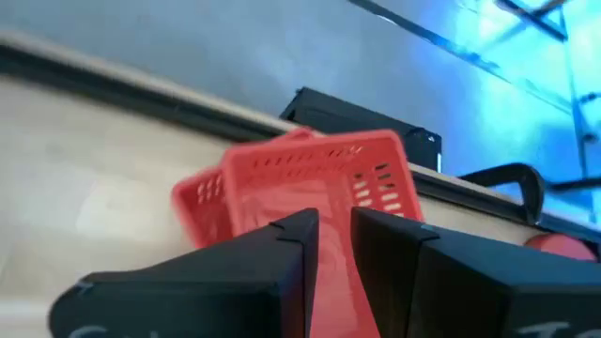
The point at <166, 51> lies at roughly 1.093 metres from the camera.
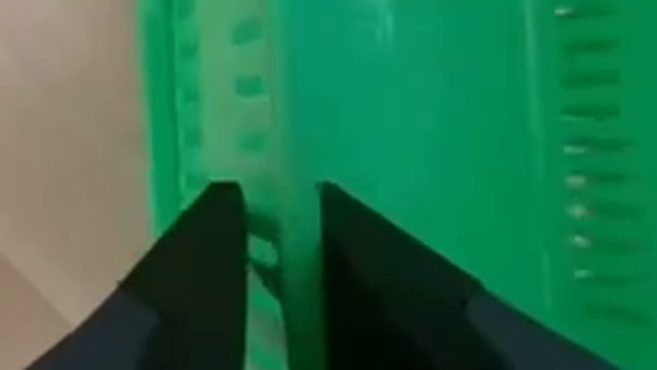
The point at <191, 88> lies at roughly 0.136 metres from the camera.
